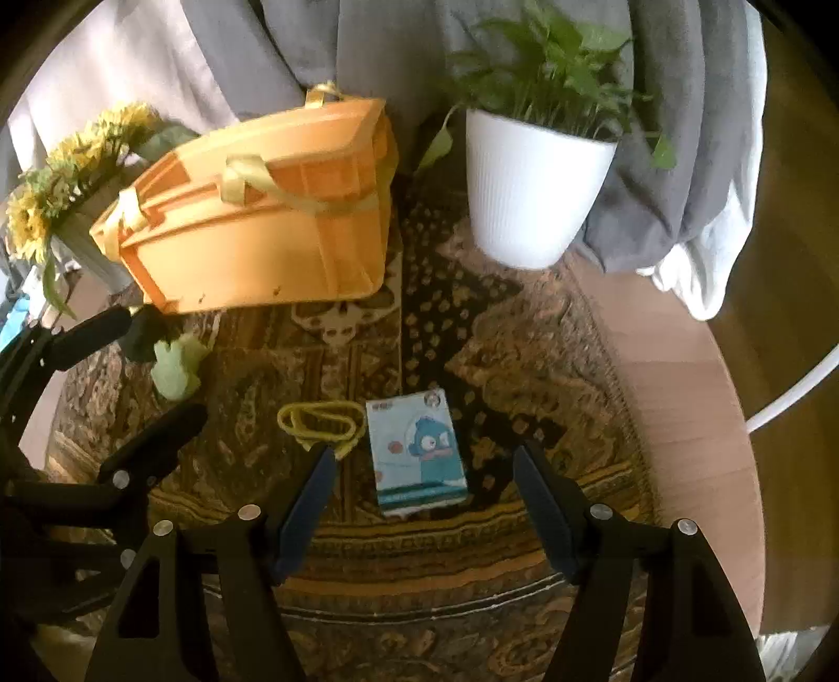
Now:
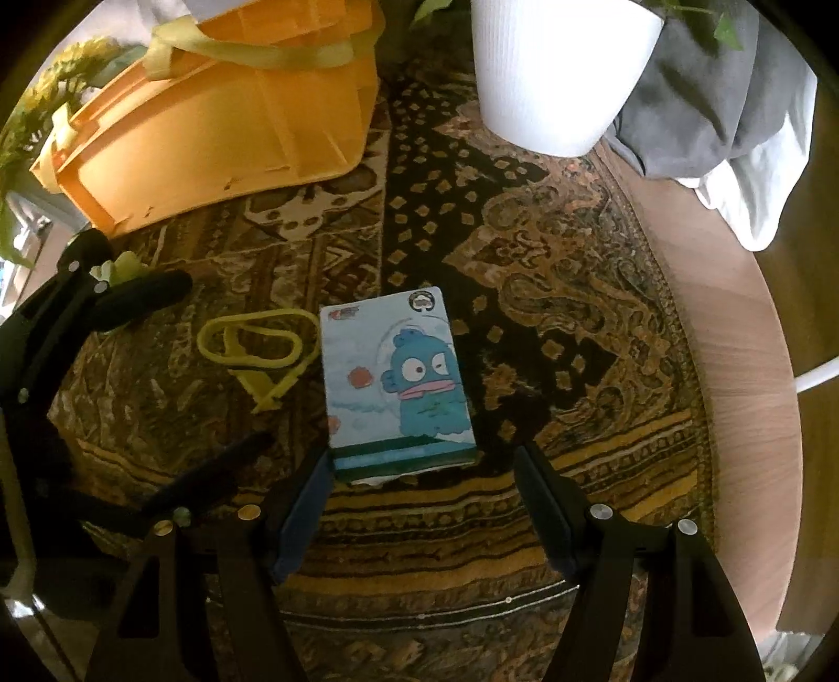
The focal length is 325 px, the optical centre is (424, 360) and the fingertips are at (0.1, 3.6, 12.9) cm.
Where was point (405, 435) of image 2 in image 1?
[424, 481]
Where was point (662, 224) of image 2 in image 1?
[615, 316]
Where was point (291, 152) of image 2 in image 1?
[331, 276]
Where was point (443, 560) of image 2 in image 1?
[448, 567]
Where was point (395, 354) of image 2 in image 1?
[417, 433]
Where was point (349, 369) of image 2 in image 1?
[388, 442]
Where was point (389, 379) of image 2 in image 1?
[413, 448]
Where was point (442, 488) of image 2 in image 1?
[446, 519]
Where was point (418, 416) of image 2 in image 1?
[432, 470]
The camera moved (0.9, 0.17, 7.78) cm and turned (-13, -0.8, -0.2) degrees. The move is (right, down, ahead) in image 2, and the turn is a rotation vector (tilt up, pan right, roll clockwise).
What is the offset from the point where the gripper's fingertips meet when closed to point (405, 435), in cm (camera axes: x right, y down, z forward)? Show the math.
Same point in image 1: (424, 481)
Lens distortion: too large to triangulate
Depth by eye ~ 11.1 cm
Right of the camera = (x - centre x) * depth / focal length = (405 - 424) * 11.1 / 325 = -0.6 cm
Down from the camera = (y - centre y) * depth / focal length = (435 - 360) * 11.1 / 325 = 2.6 cm
Offset = (right, down, depth) - fingertips = (-0.6, 2.6, 11.1) - (0.1, 3.6, 12.9) = (-0.7, -1.0, -1.8) cm
Is that point where the fingertips would close? maybe
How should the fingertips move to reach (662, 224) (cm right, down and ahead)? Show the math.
Same point in image 1: (615, 316)
Lens distortion: too large to triangulate
Depth by eye ~ 18.9 cm
Right of the camera ~ 18.9 cm
Down from the camera ~ -10.9 cm
Offset = (right, down, depth) - fingertips = (18.9, -10.9, 18.9) - (0.1, 3.6, 12.9) = (18.8, -14.5, 6.0) cm
Is that point where the fingertips would close? no
